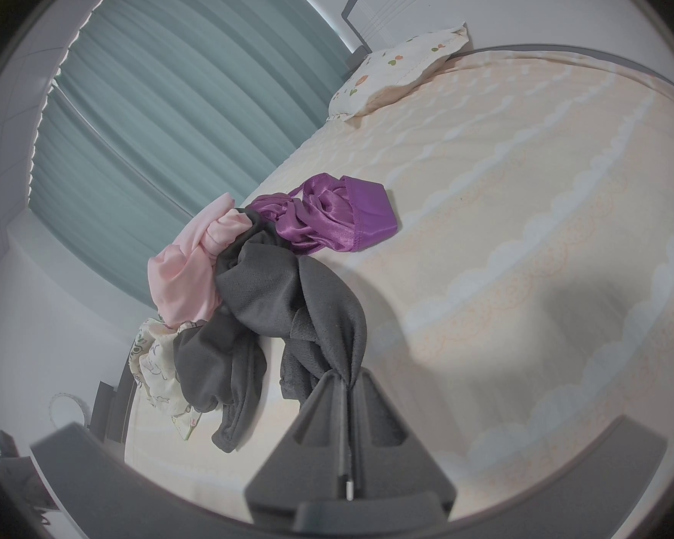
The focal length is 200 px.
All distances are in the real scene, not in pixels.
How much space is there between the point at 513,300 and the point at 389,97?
1.829 feet

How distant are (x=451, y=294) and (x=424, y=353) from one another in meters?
0.037

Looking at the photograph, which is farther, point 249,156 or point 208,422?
point 249,156

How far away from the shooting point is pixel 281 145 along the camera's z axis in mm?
1252

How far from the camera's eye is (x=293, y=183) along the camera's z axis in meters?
0.476

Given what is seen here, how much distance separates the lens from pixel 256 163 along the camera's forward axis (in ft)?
4.261

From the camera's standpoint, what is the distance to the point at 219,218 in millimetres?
184

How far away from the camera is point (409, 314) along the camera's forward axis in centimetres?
11.6

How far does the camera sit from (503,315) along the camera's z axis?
3.11 inches

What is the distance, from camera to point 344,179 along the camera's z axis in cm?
20.1

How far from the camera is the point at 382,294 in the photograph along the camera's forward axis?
13.7 cm

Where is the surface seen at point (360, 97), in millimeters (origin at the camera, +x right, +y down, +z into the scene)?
(58, -457, 419)

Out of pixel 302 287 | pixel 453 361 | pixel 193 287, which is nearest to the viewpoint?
pixel 453 361

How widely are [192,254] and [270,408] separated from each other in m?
0.150

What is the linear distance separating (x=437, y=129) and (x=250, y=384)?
1.156ft

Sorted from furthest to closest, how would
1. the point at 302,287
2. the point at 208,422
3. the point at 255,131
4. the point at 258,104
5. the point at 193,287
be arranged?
the point at 255,131, the point at 258,104, the point at 208,422, the point at 193,287, the point at 302,287

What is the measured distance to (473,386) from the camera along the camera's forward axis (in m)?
0.072

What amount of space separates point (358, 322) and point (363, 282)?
0.182 ft

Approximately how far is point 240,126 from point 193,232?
1430 mm

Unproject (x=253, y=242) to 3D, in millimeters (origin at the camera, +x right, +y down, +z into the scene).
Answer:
(-84, -27, 191)

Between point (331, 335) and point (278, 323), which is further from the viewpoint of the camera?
point (278, 323)

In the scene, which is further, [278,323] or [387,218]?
[387,218]

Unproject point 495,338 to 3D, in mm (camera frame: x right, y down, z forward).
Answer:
(77, 34, 76)
